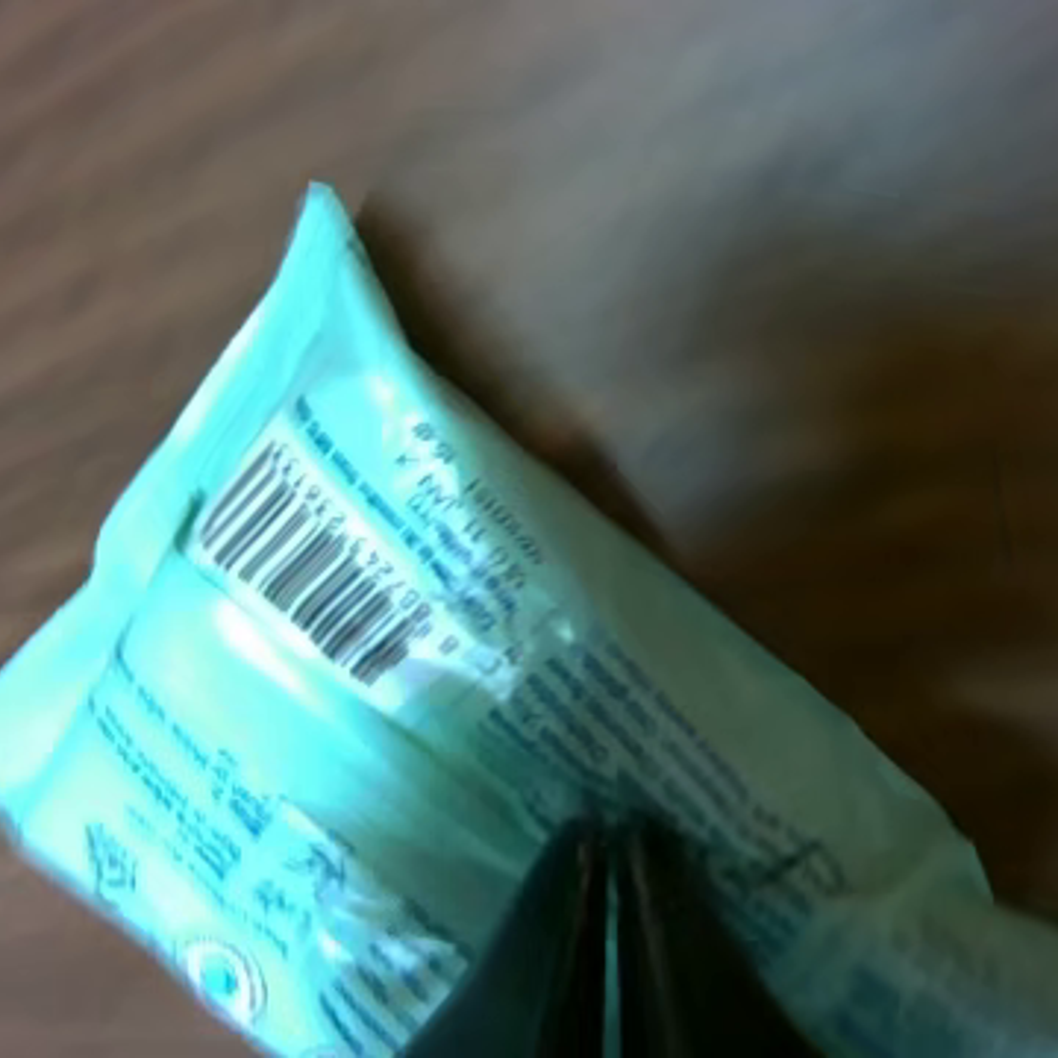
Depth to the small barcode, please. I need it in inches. 3.7
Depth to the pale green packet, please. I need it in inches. 3.7
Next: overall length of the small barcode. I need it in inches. 1.0
